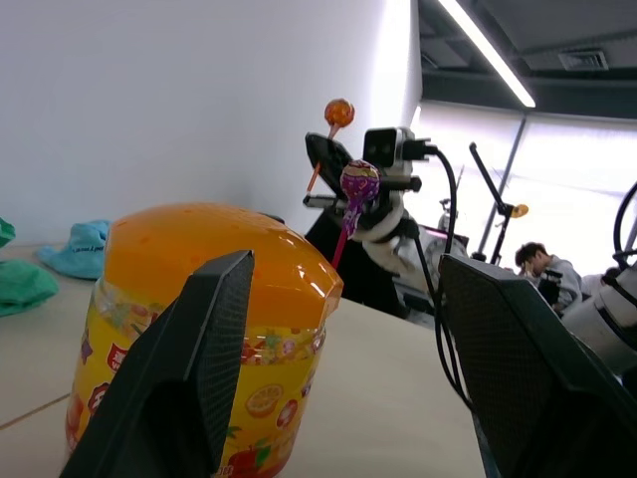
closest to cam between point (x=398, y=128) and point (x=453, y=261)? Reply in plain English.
Point (x=453, y=261), I think.
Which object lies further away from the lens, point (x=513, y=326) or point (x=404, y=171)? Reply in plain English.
It's point (x=404, y=171).
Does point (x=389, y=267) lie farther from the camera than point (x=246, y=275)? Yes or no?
Yes.
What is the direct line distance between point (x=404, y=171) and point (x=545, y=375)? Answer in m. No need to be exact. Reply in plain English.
Approximately 0.41 m.
